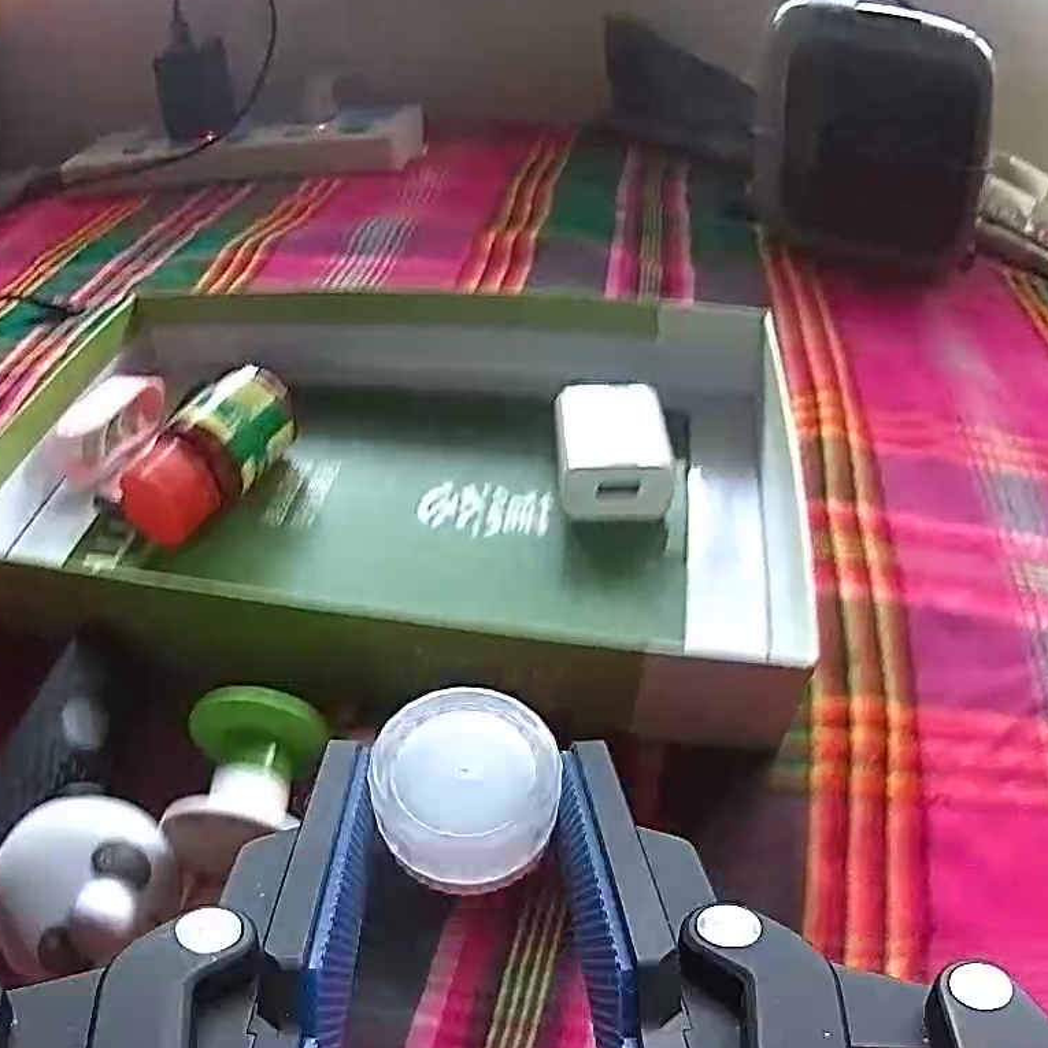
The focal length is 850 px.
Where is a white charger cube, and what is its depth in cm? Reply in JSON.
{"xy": [614, 450], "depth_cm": 23.6}
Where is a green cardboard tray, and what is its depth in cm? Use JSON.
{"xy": [724, 596], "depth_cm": 22.3}
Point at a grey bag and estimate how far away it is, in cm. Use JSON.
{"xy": [874, 130], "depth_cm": 32.0}
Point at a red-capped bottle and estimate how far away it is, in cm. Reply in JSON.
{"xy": [206, 456], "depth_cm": 23.9}
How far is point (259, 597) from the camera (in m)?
0.186
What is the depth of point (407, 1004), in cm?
15.4
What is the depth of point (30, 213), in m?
0.522
